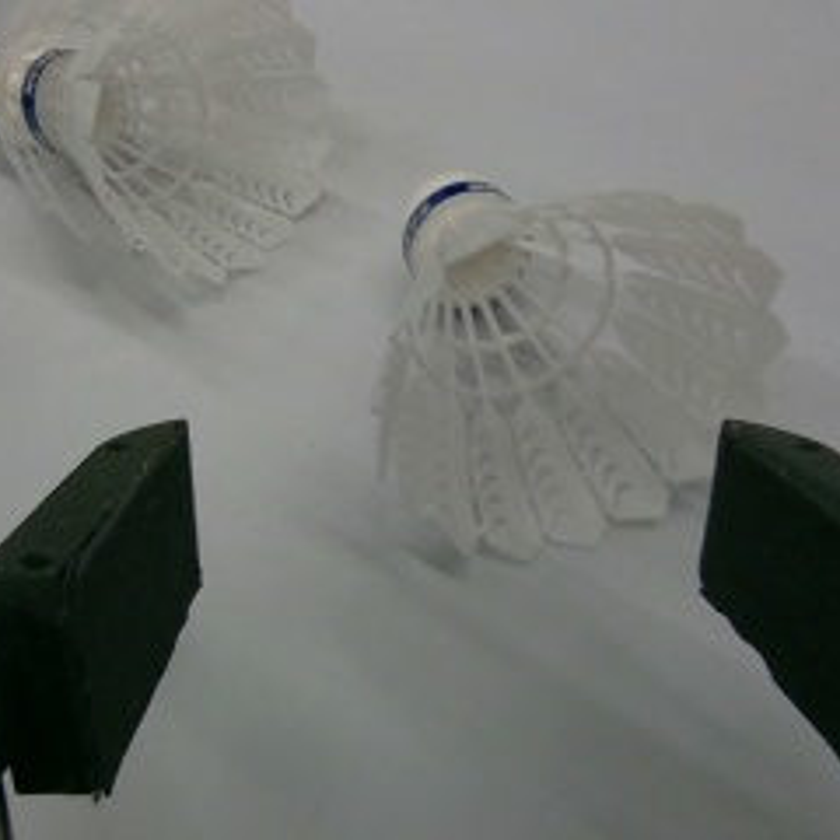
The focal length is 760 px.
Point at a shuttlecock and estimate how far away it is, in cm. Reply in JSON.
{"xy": [589, 337], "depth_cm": 15.8}
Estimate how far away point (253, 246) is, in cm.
18.4
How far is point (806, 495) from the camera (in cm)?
7.8
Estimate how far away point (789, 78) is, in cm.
20.9
